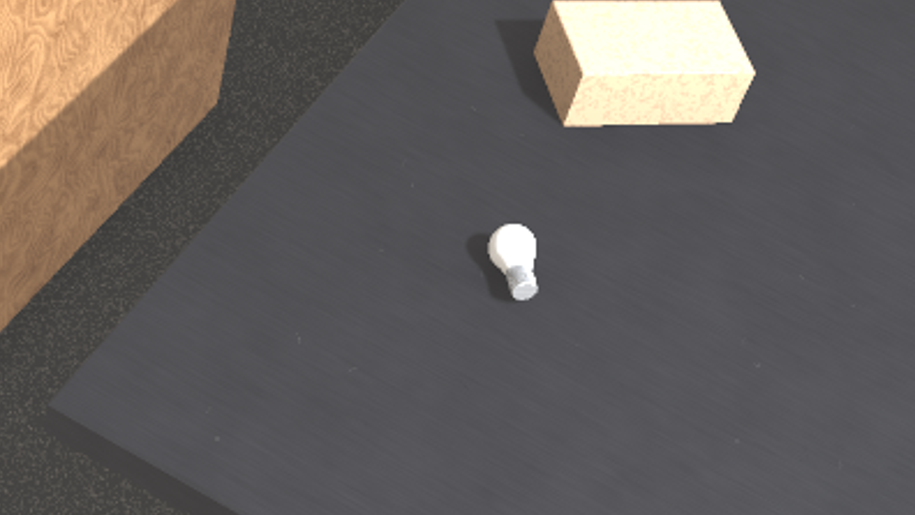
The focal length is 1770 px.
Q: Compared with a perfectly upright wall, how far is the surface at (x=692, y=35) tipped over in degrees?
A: Approximately 90°.
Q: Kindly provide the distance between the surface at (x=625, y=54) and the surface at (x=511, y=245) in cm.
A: Approximately 19.0 centimetres.
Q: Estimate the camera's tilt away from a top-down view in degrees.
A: Approximately 44°.
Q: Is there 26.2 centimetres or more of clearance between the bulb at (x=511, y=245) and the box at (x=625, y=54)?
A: No.
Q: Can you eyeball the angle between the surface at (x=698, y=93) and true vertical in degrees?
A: Approximately 0°.
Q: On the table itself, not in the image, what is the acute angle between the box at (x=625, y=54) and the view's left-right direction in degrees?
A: Approximately 15°.
